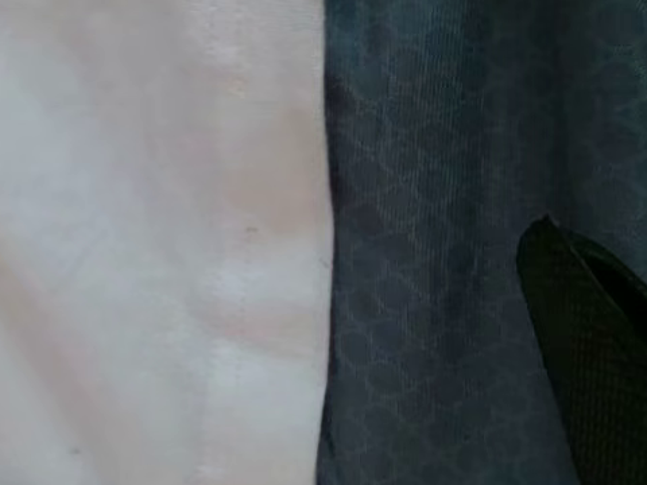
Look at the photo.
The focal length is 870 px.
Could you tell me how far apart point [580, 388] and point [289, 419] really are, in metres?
approximately 0.088 meters
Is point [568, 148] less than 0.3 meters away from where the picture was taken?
yes
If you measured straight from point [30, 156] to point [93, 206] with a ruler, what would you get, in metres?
approximately 0.022 meters
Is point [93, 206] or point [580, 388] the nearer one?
point [580, 388]
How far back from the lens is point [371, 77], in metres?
approximately 0.182 meters
